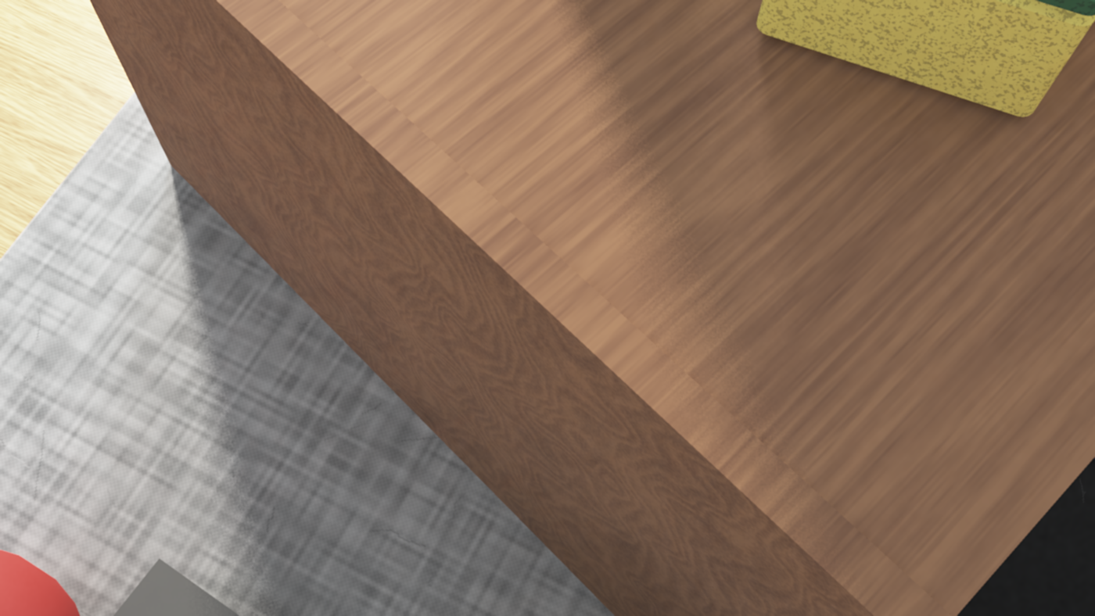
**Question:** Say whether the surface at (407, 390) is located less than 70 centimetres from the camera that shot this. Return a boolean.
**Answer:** True

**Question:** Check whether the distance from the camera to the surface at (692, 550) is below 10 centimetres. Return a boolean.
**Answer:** False

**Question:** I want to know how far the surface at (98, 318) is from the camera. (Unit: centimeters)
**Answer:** 42.2 centimetres.

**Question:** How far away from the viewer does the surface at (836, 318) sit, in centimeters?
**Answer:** 23.7 centimetres.

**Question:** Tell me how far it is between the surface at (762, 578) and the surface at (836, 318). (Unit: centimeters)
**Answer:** 5.4 centimetres.

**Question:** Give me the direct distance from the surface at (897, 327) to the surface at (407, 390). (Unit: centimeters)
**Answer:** 19.4 centimetres.

